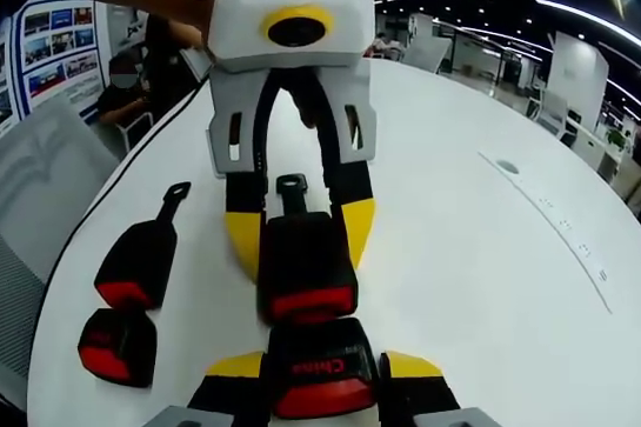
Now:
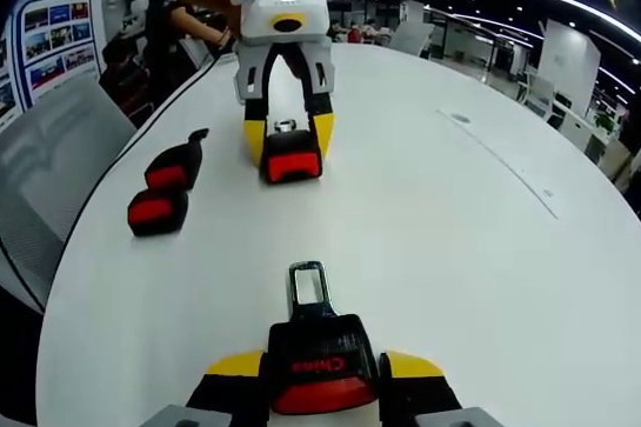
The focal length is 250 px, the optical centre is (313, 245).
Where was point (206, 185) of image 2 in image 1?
[185, 276]
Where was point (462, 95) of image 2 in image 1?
[492, 122]
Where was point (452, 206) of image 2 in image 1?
[516, 312]
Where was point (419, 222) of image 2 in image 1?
[481, 351]
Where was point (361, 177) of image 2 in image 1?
[407, 273]
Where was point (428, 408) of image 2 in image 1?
on the gripper
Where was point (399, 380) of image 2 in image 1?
on the gripper
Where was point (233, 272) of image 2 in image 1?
out of view
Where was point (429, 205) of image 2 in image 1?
[493, 316]
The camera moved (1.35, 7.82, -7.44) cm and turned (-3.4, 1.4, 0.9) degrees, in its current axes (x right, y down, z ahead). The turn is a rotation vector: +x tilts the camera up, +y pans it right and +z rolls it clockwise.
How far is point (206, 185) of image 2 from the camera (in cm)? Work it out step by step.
Same point in image 1: (185, 276)
Lens distortion: too large to triangulate
Estimated depth ~ 24.1 cm
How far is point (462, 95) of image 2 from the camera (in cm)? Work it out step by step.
Same point in image 1: (492, 122)
Lens distortion: too large to triangulate
Estimated depth ~ 50.2 cm
